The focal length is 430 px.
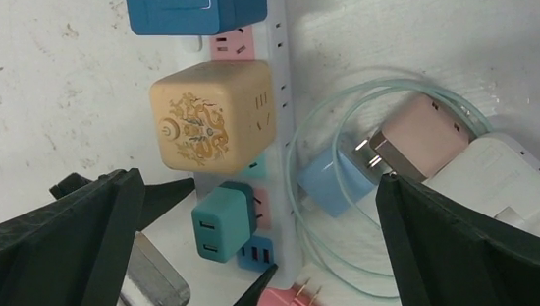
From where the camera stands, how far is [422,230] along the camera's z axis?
10.9cm

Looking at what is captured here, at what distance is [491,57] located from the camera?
0.24 metres

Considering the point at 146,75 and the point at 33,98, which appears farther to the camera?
the point at 33,98

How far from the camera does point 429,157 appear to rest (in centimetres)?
25.6

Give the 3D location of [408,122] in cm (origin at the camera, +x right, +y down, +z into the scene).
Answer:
(8.3, -1.8, 25.4)

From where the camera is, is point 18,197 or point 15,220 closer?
point 15,220

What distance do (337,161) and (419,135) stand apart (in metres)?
0.06

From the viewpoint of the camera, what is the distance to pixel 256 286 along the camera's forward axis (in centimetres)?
29.4

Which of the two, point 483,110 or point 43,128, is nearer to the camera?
point 483,110

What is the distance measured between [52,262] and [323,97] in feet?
0.76

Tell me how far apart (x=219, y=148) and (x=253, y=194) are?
0.08 meters

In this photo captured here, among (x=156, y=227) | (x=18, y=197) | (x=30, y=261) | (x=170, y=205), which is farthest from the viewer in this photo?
(x=18, y=197)

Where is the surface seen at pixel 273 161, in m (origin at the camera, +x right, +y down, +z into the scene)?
(0.002, 0.006, 0.300)

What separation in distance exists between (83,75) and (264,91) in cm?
21.7

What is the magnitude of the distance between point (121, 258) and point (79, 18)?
1.002 ft

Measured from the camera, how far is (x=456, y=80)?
0.841 feet

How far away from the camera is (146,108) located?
14.70 inches

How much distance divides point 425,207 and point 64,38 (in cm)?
37.8

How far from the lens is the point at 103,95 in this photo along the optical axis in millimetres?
391

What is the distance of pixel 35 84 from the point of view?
42.6 centimetres

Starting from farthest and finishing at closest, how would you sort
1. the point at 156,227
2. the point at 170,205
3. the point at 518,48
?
the point at 156,227, the point at 170,205, the point at 518,48

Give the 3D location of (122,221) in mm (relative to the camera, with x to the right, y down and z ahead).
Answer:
(-45, 21, 132)

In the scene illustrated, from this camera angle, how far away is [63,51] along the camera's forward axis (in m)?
0.39
